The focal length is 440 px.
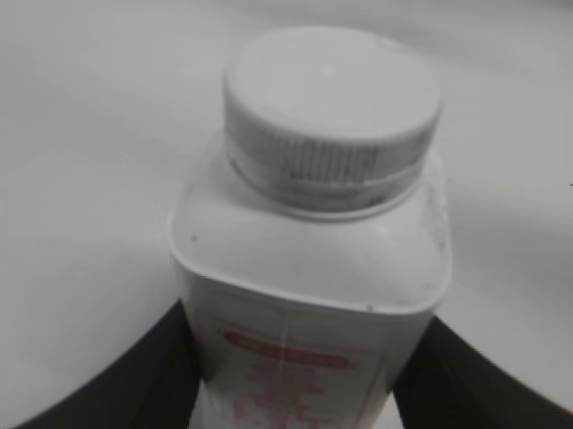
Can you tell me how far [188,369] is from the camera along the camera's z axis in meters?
0.09

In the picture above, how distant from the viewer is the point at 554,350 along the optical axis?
17.7 centimetres

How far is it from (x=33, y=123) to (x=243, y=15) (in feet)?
0.54

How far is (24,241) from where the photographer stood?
0.567 ft

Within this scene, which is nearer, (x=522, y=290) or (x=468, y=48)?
(x=522, y=290)

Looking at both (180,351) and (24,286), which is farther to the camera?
(24,286)

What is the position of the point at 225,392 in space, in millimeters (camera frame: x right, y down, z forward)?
(-15, 45, 105)

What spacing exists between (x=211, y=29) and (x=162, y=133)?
4.26 inches

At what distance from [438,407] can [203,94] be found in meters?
0.22

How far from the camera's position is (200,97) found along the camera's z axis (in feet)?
0.81

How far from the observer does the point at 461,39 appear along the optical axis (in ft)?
1.07

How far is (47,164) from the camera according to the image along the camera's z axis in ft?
0.65

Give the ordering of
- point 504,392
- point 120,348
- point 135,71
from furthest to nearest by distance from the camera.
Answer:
point 135,71 > point 120,348 > point 504,392

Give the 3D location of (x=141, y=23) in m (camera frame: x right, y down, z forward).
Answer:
(-0.095, -0.115, 0.285)

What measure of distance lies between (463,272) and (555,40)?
254mm

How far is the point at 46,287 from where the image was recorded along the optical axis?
0.16m

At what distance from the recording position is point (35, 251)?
0.561ft

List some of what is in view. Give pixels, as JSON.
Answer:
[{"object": "bottle", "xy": [308, 268]}]
